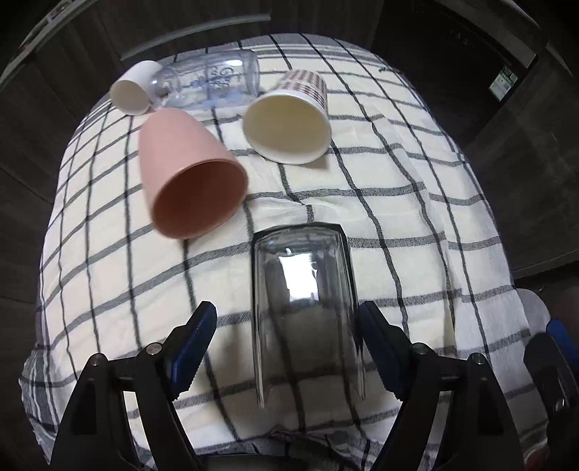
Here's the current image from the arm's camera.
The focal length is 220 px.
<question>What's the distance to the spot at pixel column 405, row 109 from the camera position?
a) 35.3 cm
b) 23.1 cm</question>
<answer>b</answer>
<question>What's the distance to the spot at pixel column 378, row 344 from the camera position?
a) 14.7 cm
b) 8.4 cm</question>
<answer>b</answer>
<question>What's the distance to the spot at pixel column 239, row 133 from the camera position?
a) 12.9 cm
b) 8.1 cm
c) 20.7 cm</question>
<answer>c</answer>
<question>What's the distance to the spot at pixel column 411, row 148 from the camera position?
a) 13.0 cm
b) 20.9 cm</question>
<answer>b</answer>
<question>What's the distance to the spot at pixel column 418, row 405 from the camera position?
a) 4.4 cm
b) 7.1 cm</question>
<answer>a</answer>
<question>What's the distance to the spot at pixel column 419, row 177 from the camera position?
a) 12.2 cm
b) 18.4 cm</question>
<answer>b</answer>
